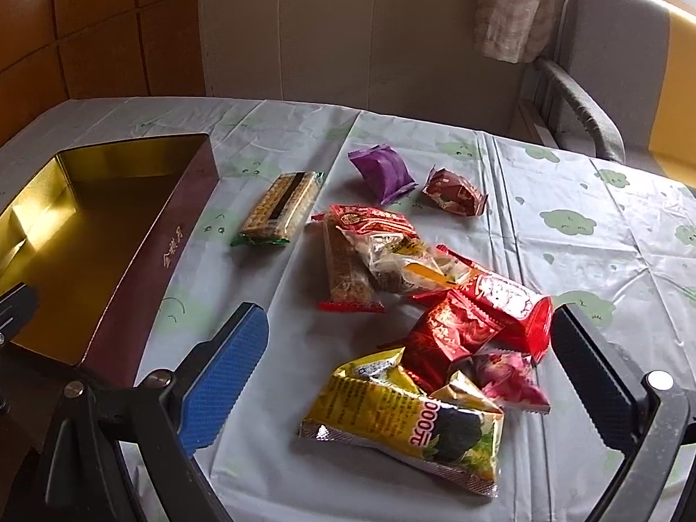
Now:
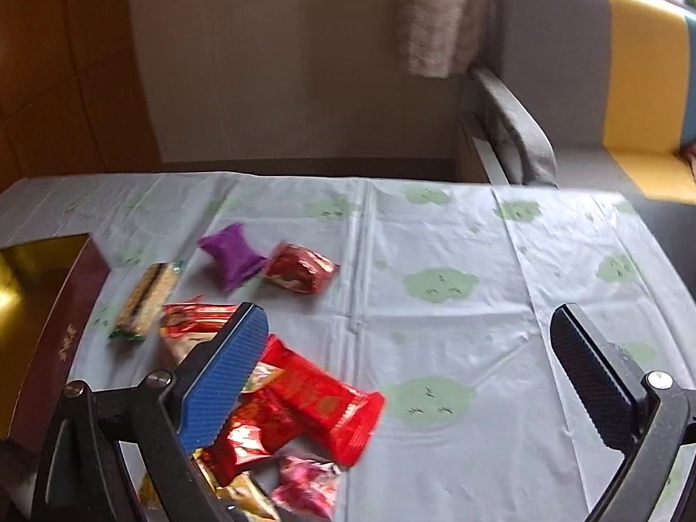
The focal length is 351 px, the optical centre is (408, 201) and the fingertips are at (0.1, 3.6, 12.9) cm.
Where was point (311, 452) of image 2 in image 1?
[506, 349]
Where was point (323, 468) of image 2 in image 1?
[527, 361]
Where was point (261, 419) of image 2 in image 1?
[456, 319]
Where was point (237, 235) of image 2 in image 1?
[392, 154]
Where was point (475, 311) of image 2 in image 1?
[600, 246]
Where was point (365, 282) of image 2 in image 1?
[512, 212]
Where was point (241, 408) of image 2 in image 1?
[435, 308]
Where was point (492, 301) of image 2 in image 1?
[610, 241]
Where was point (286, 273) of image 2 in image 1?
[445, 194]
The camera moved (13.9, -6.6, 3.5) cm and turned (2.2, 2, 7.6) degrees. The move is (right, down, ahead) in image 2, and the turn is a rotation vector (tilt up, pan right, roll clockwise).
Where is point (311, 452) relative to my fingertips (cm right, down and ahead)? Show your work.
Match in image 1: (506, 349)
Lens distortion: too large to triangulate
Depth ~ 18.9 cm
Right of the camera ~ -6.7 cm
Down from the camera ~ 17.3 cm
Offset = (right, down, depth) - fingertips = (-6.7, 17.3, 18.9) - (0.1, 3.6, 12.9) = (-6.8, 13.7, 6.0) cm
Between the fingers? no
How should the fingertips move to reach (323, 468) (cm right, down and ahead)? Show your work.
Match in image 1: (527, 361)
Lens distortion: too large to triangulate
Depth ~ 16.8 cm
Right of the camera ~ -5.3 cm
Down from the camera ~ 16.8 cm
Offset = (right, down, depth) - fingertips = (-5.3, 16.8, 16.8) - (0.1, 3.6, 12.9) = (-5.4, 13.2, 3.9) cm
Between the fingers? no
